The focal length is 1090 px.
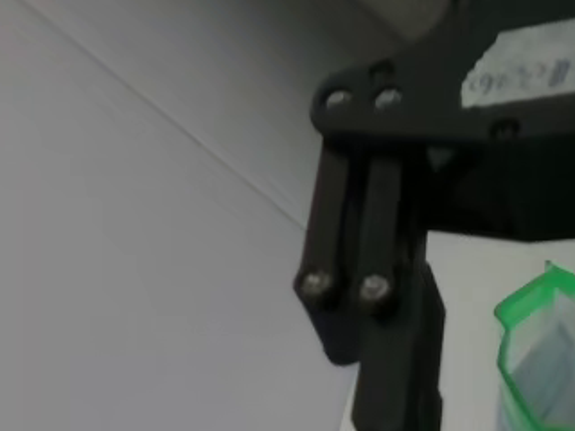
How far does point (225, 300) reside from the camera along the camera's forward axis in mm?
691

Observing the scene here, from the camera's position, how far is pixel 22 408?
55.6cm

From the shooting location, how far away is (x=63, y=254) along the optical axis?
625mm

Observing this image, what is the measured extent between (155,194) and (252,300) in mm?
93

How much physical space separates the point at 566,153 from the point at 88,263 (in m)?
0.484

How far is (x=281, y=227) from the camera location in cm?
76.7

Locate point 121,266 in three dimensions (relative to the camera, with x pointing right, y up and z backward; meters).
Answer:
(-0.098, -0.030, -0.649)

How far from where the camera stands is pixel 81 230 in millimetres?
644

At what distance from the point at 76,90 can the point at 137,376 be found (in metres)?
0.199

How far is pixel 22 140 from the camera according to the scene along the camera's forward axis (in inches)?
25.58

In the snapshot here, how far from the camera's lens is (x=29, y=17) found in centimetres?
71.2

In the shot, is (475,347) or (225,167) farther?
(225,167)

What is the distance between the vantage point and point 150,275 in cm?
66.1

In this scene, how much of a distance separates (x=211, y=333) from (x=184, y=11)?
0.281m

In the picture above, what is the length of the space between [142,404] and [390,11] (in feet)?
1.868

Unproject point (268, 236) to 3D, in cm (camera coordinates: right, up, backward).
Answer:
(-1.3, -1.4, -75.3)

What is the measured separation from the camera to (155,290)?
25.86 inches

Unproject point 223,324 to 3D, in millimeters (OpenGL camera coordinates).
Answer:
(-39, -67, -678)

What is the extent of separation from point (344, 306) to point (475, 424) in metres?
0.353
